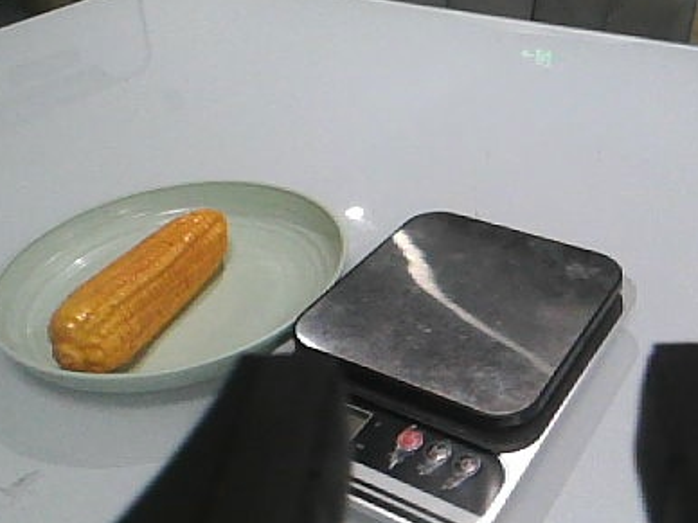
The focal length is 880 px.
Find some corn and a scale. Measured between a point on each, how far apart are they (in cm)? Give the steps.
Corn: at (114, 315), depth ~ 45.5 cm
Scale: at (466, 327), depth ~ 43.9 cm
Gap in the image plane ~ 18.0 cm
Depth gap = 45.5 - 43.9 = 1.6 cm
Straight-line distance = sqrt(gap in the image plane**2 + depth gap**2) = sqrt(18.0**2 + 1.6**2) = 18.1 cm
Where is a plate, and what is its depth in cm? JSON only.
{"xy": [286, 243], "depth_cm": 56.6}
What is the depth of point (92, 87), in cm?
83.4
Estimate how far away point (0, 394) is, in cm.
46.3
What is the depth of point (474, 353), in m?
0.42
